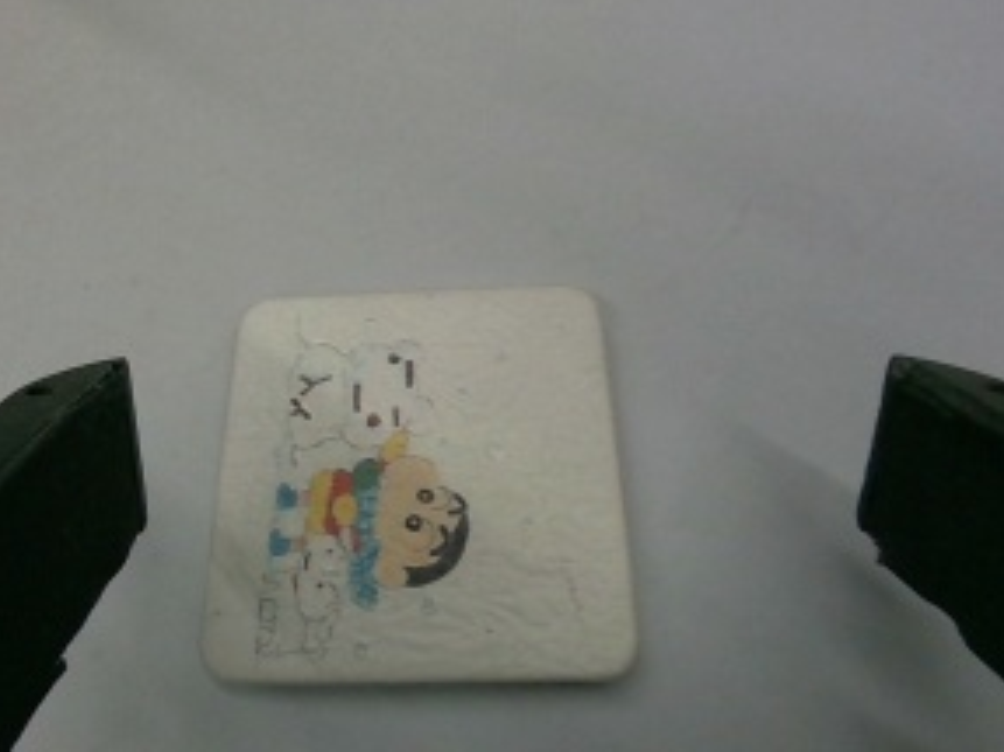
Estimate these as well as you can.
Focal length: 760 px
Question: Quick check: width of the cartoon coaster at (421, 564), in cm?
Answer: 5.8 centimetres

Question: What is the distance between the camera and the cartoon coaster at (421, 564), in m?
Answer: 0.106 metres

